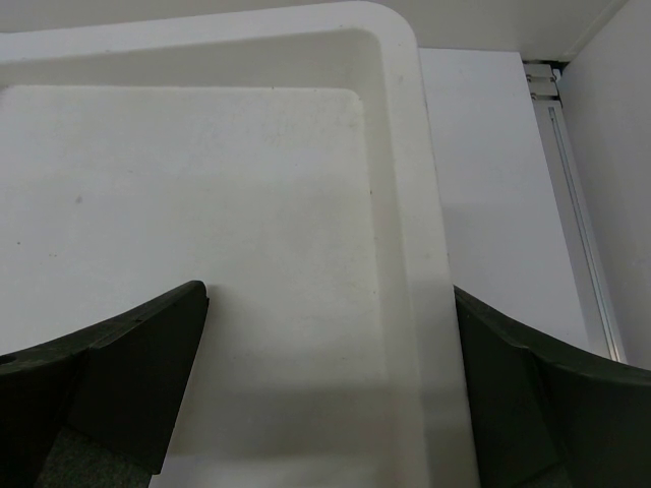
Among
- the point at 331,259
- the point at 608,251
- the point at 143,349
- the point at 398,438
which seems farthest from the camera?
the point at 608,251

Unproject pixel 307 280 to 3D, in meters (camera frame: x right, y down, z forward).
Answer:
(-0.010, 0.015, 0.154)

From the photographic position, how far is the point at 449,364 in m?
0.114

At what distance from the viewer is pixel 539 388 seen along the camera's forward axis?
3.23 inches

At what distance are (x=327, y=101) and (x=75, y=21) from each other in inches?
16.40

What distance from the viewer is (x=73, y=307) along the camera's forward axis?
14.6 centimetres

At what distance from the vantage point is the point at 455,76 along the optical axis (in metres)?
0.497

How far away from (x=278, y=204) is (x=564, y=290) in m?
0.388

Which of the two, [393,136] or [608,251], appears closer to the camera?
[393,136]

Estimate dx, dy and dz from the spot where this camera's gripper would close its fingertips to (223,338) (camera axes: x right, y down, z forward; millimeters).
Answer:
(-35, 16, -4)

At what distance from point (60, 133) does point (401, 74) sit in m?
0.142

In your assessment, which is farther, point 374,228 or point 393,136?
point 374,228

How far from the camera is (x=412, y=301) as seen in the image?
121mm

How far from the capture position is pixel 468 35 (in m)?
0.492

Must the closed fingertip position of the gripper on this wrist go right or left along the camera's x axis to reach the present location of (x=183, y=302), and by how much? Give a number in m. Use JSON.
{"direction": "left", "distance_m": 0.043}

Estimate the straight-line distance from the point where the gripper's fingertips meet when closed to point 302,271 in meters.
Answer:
0.011

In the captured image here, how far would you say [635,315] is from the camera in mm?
443

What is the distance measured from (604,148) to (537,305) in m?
0.224

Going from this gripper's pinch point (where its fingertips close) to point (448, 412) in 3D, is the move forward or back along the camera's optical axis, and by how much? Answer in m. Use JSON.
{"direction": "back", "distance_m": 0.037}

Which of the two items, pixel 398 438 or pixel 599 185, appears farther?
pixel 599 185

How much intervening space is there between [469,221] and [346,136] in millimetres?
304

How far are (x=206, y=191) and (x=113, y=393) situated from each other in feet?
0.302

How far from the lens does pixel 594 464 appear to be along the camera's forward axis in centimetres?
6.6

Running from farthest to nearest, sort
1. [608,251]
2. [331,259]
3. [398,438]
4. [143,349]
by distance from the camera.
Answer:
[608,251]
[331,259]
[398,438]
[143,349]

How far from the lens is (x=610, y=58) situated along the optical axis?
1.570 feet

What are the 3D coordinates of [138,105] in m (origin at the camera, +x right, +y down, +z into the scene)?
(-0.085, -0.059, 0.172)

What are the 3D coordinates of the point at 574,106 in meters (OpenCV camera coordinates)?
(0.321, -0.181, 0.529)
